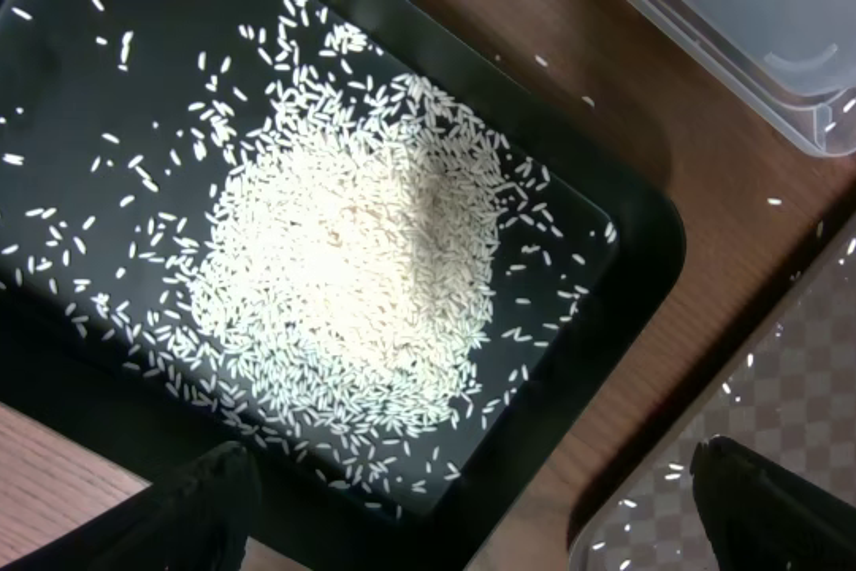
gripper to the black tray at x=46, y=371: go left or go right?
left
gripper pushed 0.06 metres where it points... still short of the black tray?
yes
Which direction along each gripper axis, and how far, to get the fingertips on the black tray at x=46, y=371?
0.161 metres left / 0.042 metres down / 0.088 metres forward
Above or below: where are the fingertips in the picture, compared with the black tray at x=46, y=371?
below
